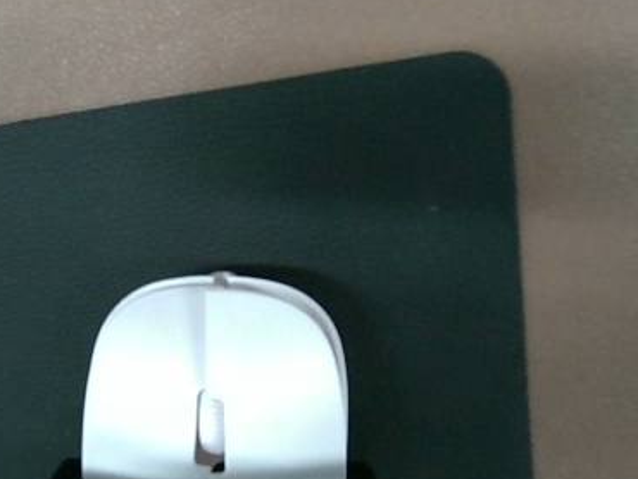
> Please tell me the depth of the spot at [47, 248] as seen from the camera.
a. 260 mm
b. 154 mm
b. 154 mm
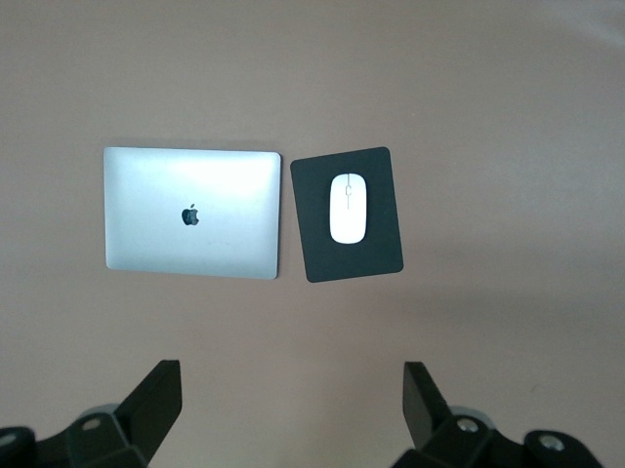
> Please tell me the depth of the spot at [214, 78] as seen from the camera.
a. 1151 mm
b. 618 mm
b. 618 mm
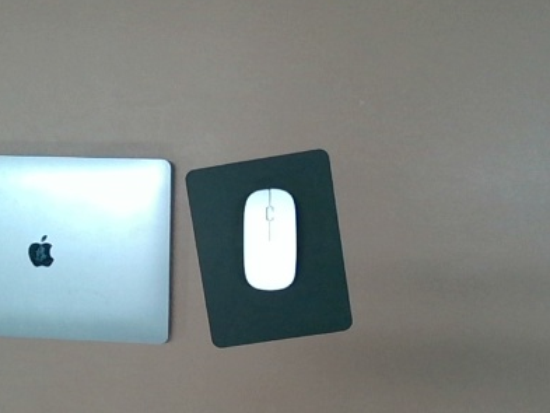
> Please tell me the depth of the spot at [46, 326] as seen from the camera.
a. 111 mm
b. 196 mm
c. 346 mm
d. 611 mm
d. 611 mm
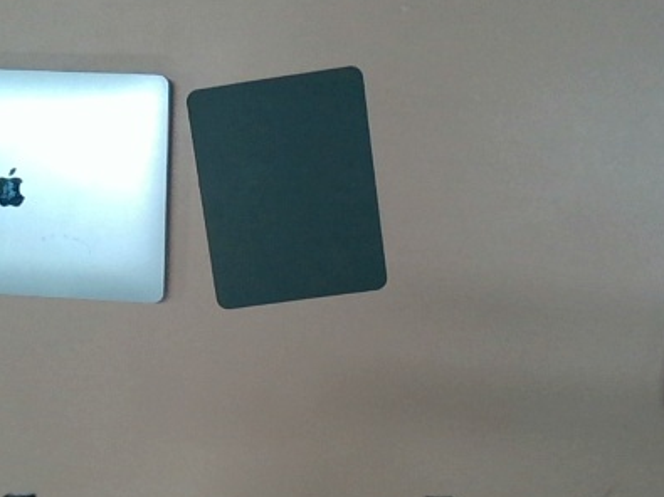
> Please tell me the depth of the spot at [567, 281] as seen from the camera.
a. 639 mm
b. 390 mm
a. 639 mm
